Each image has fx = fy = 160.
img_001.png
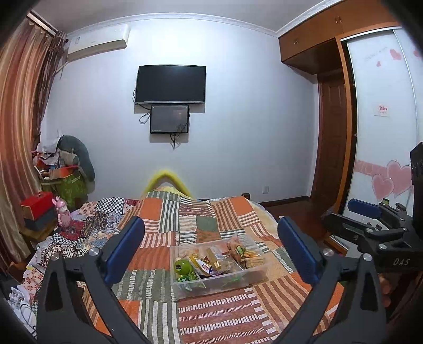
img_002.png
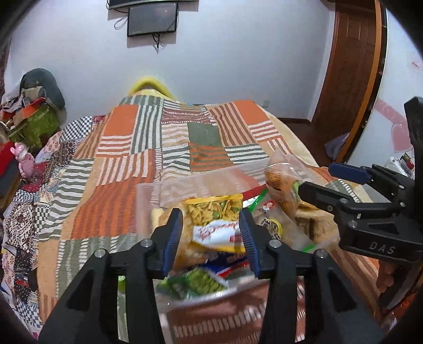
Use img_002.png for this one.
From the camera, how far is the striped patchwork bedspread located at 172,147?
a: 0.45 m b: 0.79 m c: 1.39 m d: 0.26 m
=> a
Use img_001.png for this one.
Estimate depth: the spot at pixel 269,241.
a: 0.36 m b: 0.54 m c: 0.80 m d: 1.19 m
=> b
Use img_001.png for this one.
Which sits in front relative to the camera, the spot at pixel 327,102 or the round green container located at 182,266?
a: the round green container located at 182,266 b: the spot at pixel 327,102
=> a
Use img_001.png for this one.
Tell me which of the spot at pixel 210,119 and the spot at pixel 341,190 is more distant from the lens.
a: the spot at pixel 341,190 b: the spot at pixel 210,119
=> b
